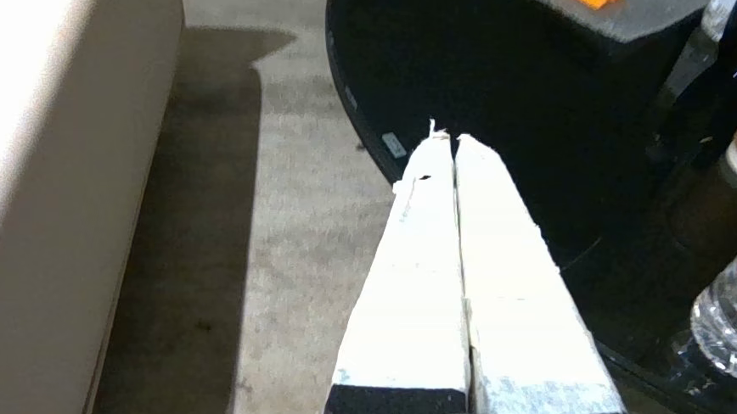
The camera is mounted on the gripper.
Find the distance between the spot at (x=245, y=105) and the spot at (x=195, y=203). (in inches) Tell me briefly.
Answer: Measured point to point, the spot at (x=245, y=105) and the spot at (x=195, y=203) are 10.2 inches apart.
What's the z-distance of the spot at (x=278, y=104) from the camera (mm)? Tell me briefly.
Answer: The camera sees the spot at (x=278, y=104) at a depth of 1116 millimeters.
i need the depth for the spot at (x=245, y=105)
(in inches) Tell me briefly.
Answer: From where the picture was taken, the spot at (x=245, y=105) is about 43.6 inches away.
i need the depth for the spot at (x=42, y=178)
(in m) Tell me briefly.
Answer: The spot at (x=42, y=178) is at a depth of 0.463 meters.
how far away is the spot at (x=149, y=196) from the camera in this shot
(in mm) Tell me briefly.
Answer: The spot at (x=149, y=196) is at a depth of 948 millimeters.
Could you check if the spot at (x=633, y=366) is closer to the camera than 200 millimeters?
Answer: no
